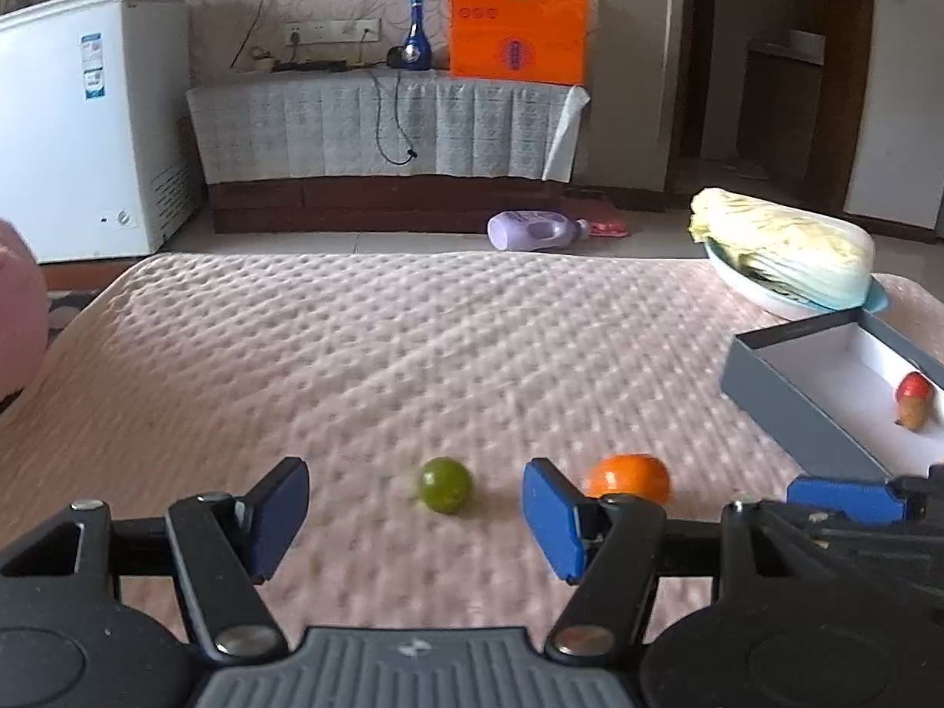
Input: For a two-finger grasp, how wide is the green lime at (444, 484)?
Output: 2.8 cm.
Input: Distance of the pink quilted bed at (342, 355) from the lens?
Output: 39.2 cm.
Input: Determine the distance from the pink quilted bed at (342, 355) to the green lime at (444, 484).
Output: 15.4 cm.
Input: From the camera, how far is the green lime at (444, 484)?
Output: 26.4 cm.
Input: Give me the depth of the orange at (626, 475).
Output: 25.0 cm.
